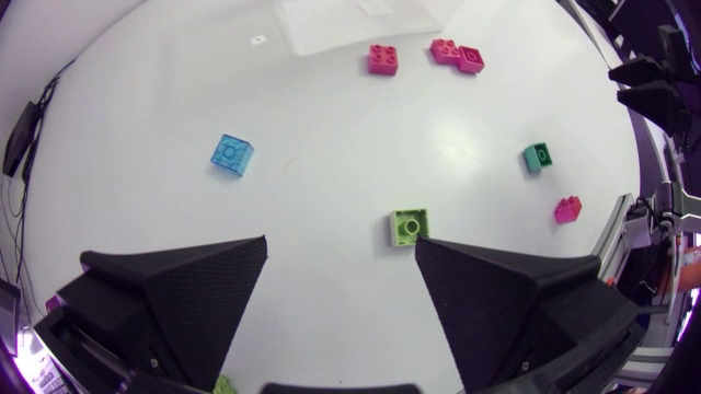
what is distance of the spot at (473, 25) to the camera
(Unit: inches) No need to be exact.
13in

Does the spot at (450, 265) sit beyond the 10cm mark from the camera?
no

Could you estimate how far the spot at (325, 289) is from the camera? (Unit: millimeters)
210mm

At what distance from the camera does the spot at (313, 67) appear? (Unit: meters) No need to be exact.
0.27m

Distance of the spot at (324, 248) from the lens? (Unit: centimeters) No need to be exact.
22cm

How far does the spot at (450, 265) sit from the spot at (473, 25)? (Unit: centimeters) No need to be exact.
42cm

